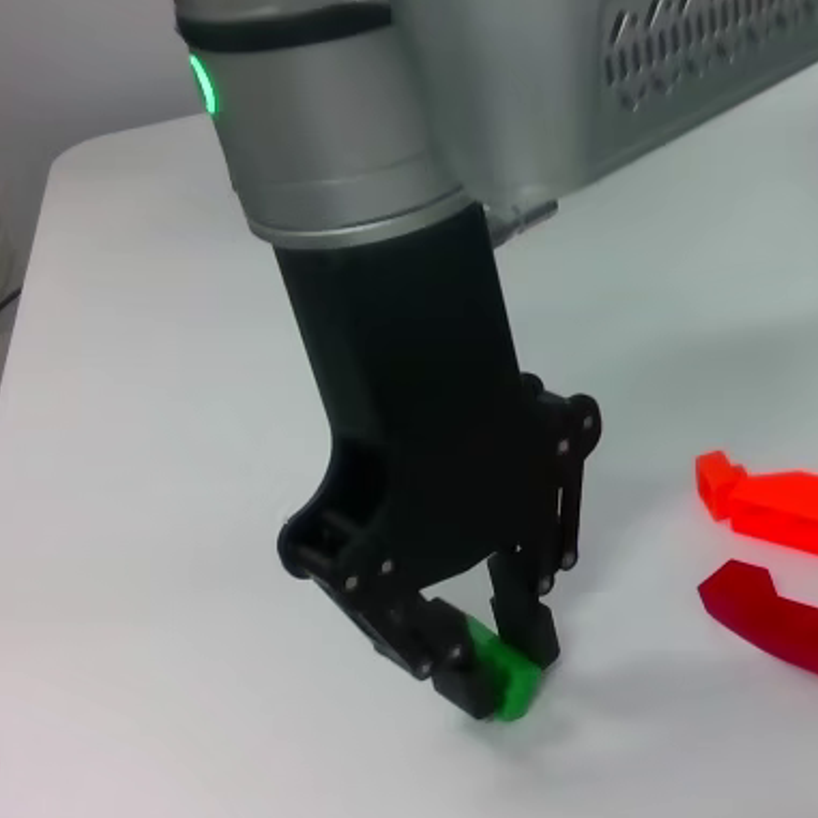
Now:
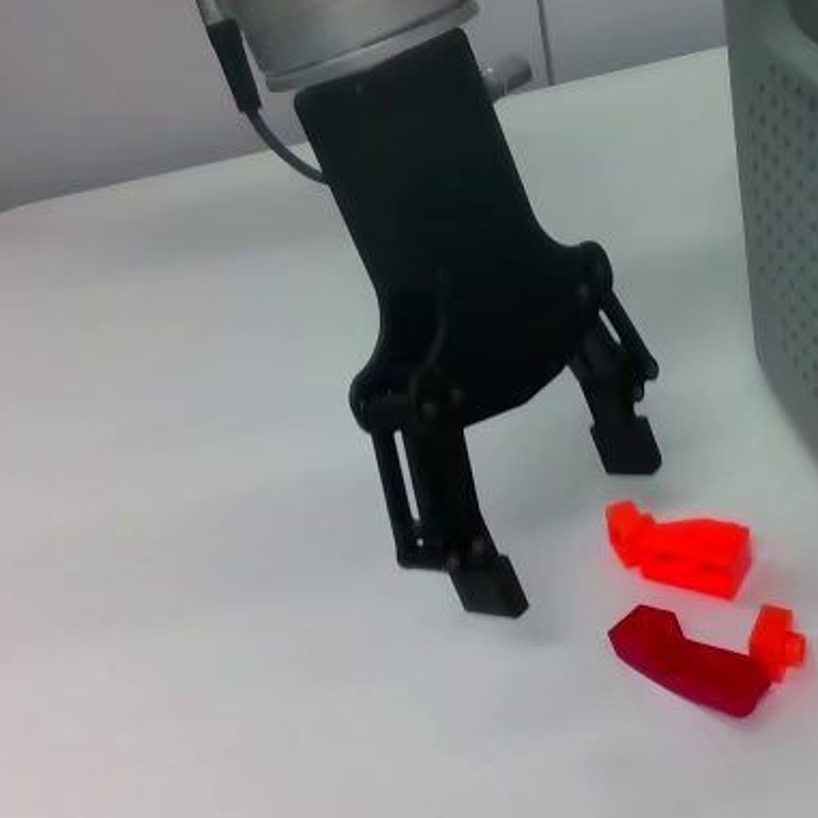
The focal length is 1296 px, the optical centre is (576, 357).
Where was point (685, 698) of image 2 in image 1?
[778, 657]
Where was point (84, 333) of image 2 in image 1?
[164, 267]
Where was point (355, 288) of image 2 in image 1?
hidden
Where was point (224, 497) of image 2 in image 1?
[304, 436]
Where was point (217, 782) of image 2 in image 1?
[299, 726]
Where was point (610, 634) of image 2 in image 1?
[700, 589]
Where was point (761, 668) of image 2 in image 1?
out of view
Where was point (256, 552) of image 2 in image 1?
hidden
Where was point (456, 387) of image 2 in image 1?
moved
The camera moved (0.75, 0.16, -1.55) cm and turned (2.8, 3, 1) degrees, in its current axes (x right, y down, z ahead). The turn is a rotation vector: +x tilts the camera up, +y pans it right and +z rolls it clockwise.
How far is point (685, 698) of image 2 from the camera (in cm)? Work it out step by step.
Same point in image 1: (778, 657)
Lens distortion: small
With the camera's turn undone = (778, 657) rotated by (-2.8, -3, -1) degrees = (717, 719)
Shift in x = 717 - 685 = 32 px
Pixels from centre = 717 - 576 = 141 px
Depth = (focal length · move right - pixels from centre · move ahead) / shift = (1296 · 0.75 - 141 · (-1.55)) / 32 = (972 - (-218.55)) / 32 = 1190.55 / 32 = 37.2 cm
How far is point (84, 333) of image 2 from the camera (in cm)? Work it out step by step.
Same point in image 1: (164, 267)
Lens distortion: small
With the camera's turn undone = (164, 267) rotated by (-2.8, -3, -1) degrees = (88, 337)
Shift in x = 88 - 84 = 4 px, too small to triangulate
Depth by eye ≈ 60.5 cm
